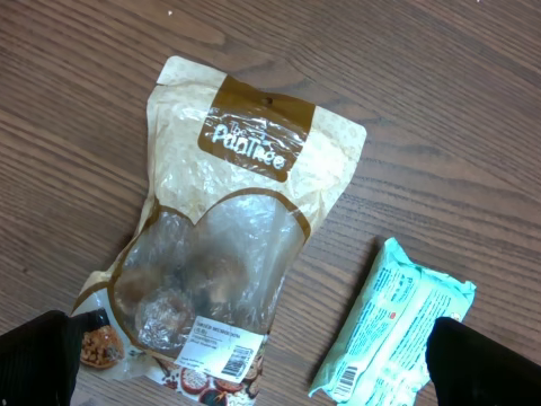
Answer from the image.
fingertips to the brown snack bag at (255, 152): 17.1 centimetres
